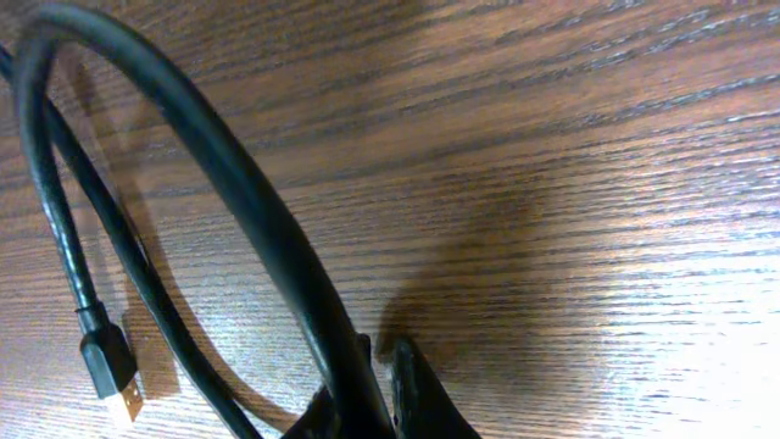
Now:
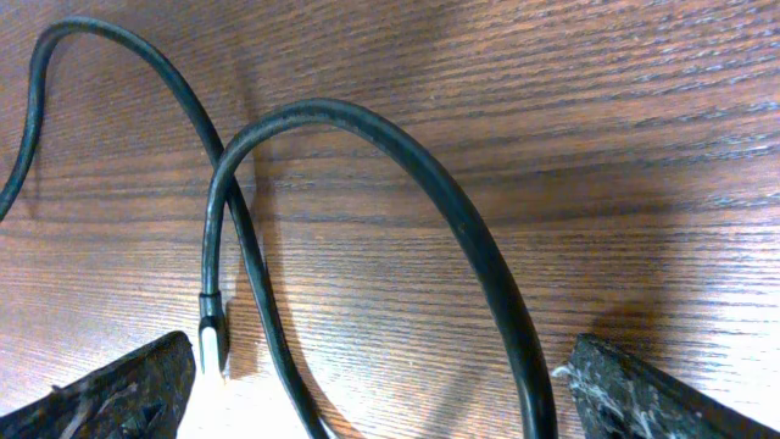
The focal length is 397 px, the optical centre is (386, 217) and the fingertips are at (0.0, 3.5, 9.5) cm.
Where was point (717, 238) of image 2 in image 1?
[588, 160]
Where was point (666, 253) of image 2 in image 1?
[540, 183]
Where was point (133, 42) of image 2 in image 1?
out of view
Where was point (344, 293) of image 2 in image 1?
[225, 270]
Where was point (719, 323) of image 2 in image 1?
[599, 253]
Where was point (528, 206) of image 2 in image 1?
[395, 148]
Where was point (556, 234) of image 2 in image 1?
[429, 177]
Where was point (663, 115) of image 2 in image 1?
[522, 27]
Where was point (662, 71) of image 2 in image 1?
out of view
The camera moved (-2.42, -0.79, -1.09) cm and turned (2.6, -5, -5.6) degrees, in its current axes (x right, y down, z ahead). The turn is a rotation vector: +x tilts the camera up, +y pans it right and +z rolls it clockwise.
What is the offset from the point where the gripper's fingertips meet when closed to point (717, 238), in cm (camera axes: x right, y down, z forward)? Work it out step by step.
Match in image 1: (588, 160)
Lens distortion: small
Corrected for the turn = (588, 160) rotated by (-2.6, 5, 5.6) degrees = (637, 198)
Parallax in x = 637 - 717 = -80 px
Pixels from centre = 637 - 386 = 251 px
Depth = (focal length * move right - pixels from centre * move ahead) / parallax = (397 * (-2.42) - 251 * (-1.09)) / (-80) = (-960.74 - (-273.59)) / (-80) = -687.15 / (-80) = 8.6 cm
Right of the camera = (x - centre x) * depth / focal length = (717 - 386) * 8.6 / 397 = 7.2 cm
Down from the camera = (y - centre y) * depth / focal length = (238 - 217) * 8.6 / 397 = 0.5 cm
From the fingertips = (right, down, depth) - fingertips = (7.2, 0.5, 8.6) - (0.0, 3.5, 9.5) = (7.2, -3.0, -0.9) cm
Would closing now pinch that exact spot? no
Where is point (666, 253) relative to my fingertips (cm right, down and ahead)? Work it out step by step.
Match in image 1: (540, 183)
Lens distortion: small
Corrected for the turn = (540, 183) rotated by (-2.6, 5, 5.6) degrees = (583, 218)
Parallax in x = 583 - 666 = -83 px
Pixels from centre = 583 - 386 = 197 px
Depth = (focal length * move right - pixels from centre * move ahead) / parallax = (397 * (-2.42) - 197 * (-1.09)) / (-83) = (-960.74 - (-214.73)) / (-83) = -746.01 / (-83) = 9.0 cm
Right of the camera = (x - centre x) * depth / focal length = (666 - 386) * 9.0 / 397 = 6.3 cm
Down from the camera = (y - centre y) * depth / focal length = (253 - 217) * 9.0 / 397 = 0.8 cm
From the fingertips = (right, down, depth) - fingertips = (6.3, 0.8, 9.0) - (0.0, 3.5, 9.5) = (6.3, -2.7, -0.5) cm
Would closing now pinch that exact spot? no
